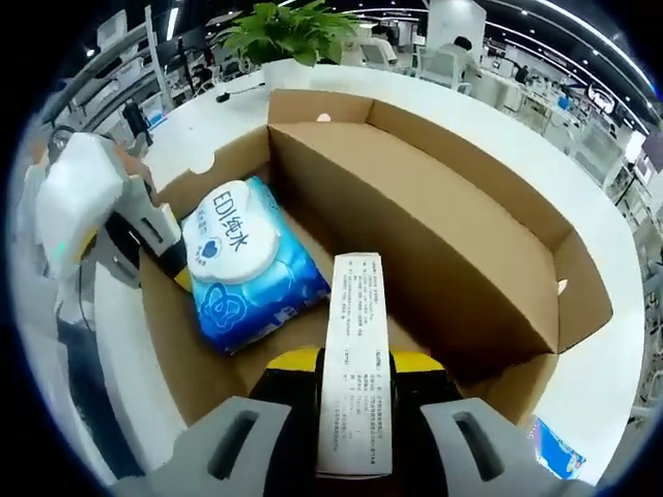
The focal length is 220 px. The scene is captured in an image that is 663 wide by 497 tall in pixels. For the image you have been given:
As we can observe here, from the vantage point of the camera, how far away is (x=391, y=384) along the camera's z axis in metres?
0.078

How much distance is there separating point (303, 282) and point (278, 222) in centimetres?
4.8

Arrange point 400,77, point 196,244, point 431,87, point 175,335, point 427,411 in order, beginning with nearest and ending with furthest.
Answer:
point 427,411, point 175,335, point 196,244, point 431,87, point 400,77

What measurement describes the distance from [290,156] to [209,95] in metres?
1.234

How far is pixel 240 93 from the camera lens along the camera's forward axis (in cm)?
64.6

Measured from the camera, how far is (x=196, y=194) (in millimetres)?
171

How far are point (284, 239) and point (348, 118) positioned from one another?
0.198 meters

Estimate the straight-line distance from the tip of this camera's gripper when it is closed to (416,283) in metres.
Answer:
0.049

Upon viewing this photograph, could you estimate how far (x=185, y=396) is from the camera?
0.069 meters

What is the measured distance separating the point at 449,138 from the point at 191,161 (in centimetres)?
46.6

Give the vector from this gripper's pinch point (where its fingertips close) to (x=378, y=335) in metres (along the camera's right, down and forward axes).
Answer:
(0.004, -0.017, -0.033)

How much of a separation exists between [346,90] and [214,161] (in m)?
0.530

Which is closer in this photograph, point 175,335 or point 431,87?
point 175,335

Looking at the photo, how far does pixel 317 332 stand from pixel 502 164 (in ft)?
0.783

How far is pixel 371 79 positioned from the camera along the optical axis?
60.8 cm

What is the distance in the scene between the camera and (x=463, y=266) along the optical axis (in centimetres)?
9.6

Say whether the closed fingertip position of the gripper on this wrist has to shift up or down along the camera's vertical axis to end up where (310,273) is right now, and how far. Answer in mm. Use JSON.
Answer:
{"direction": "up", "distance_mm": 41}

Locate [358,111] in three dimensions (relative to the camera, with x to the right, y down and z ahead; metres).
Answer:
(0.018, -0.188, 0.248)

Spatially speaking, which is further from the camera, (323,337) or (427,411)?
(323,337)

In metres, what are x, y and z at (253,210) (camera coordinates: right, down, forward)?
(-0.071, -0.032, 0.156)

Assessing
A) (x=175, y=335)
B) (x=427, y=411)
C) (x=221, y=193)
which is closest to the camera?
(x=427, y=411)

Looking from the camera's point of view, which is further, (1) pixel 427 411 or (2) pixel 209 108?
(2) pixel 209 108

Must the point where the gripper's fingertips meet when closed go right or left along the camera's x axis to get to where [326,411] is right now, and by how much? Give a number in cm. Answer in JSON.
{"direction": "left", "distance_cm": 1.8}

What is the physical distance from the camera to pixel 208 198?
170 millimetres

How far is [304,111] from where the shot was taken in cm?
20.2

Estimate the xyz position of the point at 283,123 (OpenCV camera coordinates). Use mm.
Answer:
(-65, -134, 193)

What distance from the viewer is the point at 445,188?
0.154 m
